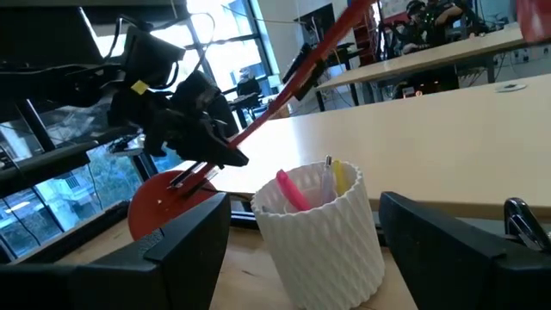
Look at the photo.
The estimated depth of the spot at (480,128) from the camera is 55.4 cm.
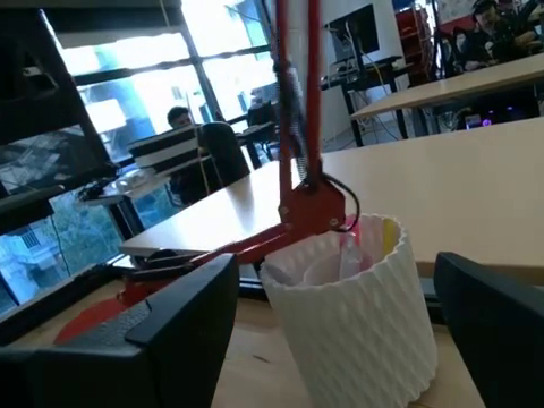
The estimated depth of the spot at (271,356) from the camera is 37.9 cm.
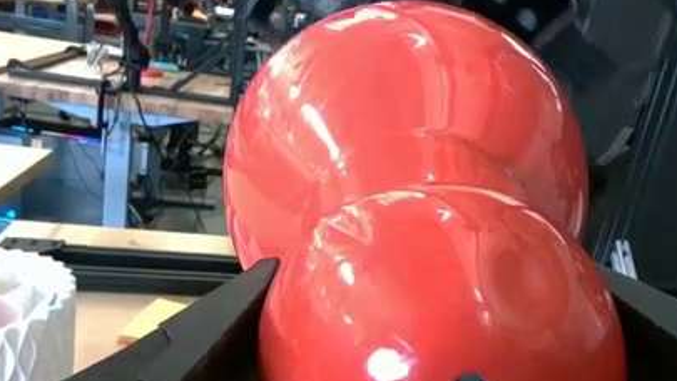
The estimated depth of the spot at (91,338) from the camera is 51.8 cm.
